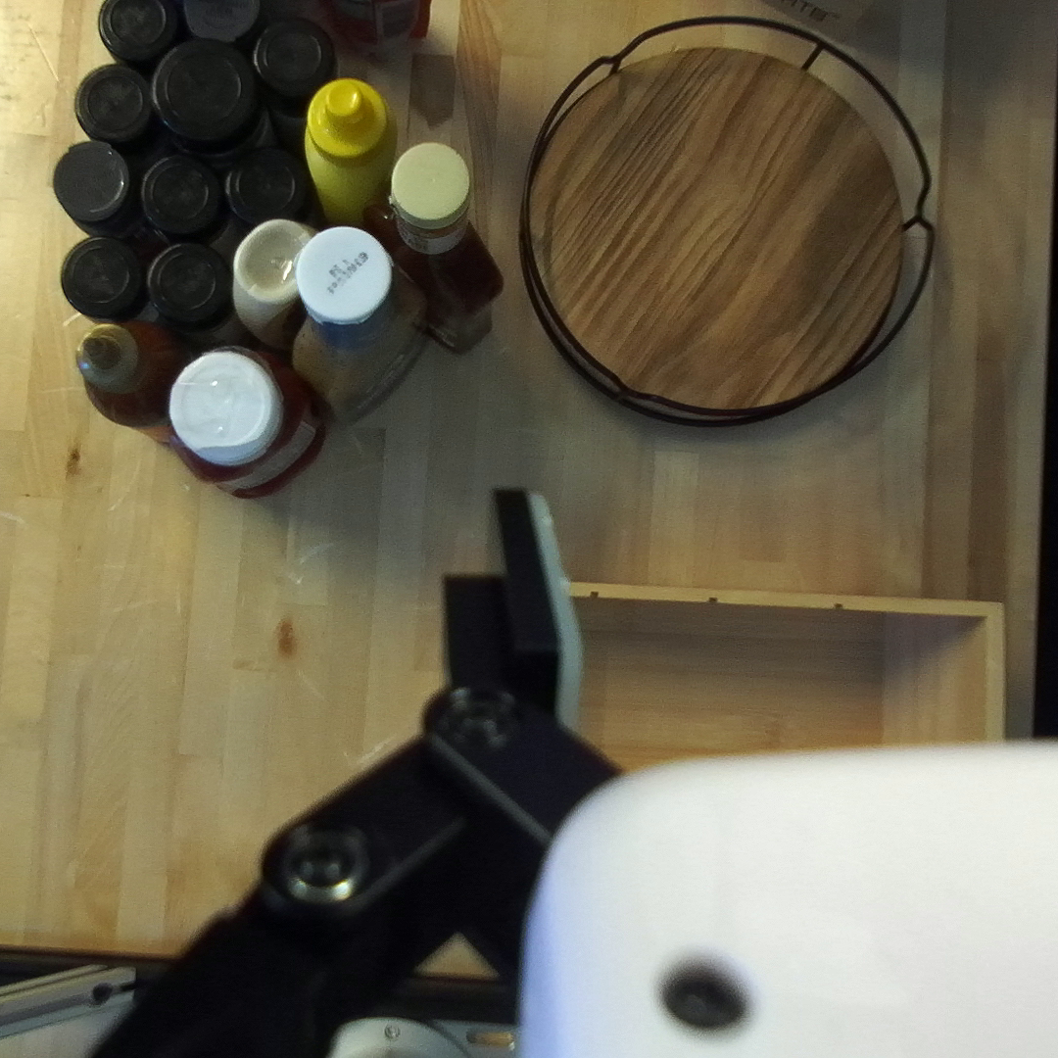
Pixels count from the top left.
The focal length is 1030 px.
**Question:** To get the yellow bottle located at <348, 116> centred in the shot as soon as possible, should the camera turn left or right?
**Answer:** left

**Question:** Dragging the white lid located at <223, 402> to the left in the image: toward the centre or away from the centre?
**Answer:** away from the centre

